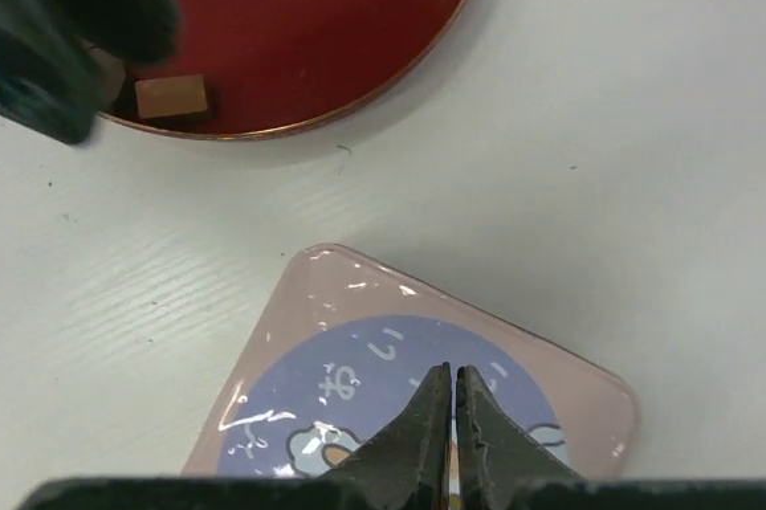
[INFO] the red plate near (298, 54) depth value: 32.8 centimetres.
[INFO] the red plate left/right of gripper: Left.
